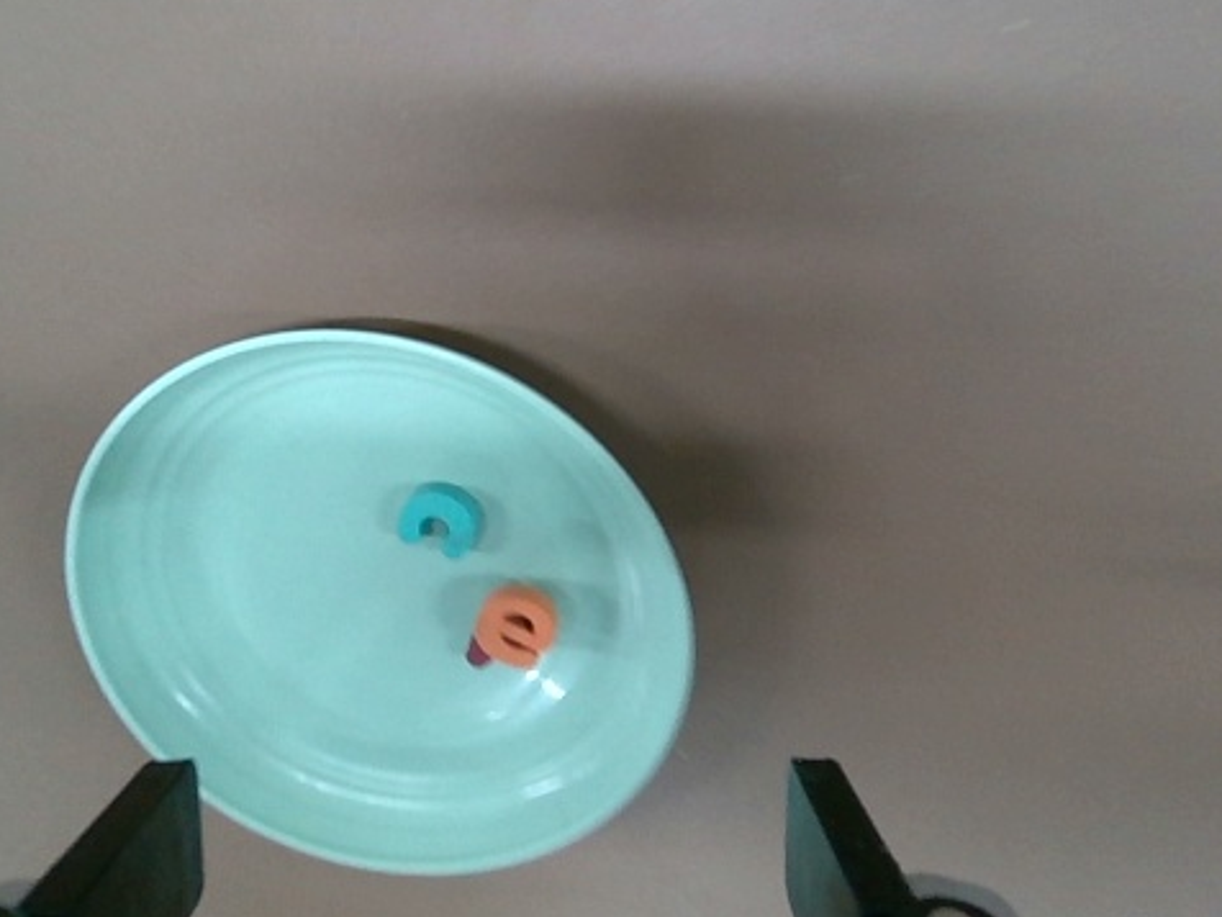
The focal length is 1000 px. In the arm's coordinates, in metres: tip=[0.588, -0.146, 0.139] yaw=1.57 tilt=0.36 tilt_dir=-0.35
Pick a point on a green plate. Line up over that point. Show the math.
Green plate: at (247, 550)
Going straight down, the gripper lands at: (577, 443)
Gap right in the image ~ -0.110 m
Gap up in the image ~ -0.050 m
Image right, in the arm's axes = (cos(yaw), sin(yaw)) = (cos(1.57), sin(1.57)) = (0.001, 1.000)
Image up, in the arm's axes = (-sin(yaw), cos(yaw)) = (-1.000, 0.001)
Move = gap right * image right + gap up * image up = -0.110 * (0.001, 1.000) + (-0.050) * (-1.000, 0.001) = (0.050, -0.110) m
Target = tip + move = (0.588, -0.146) + (0.050, -0.110) = (0.638, -0.256) m
Length of the move = sqrt(0.050**2 + (-0.110)**2) = 0.121 m
Lined up already (within 0.02 m)? 0.121 >= 0.02, so no
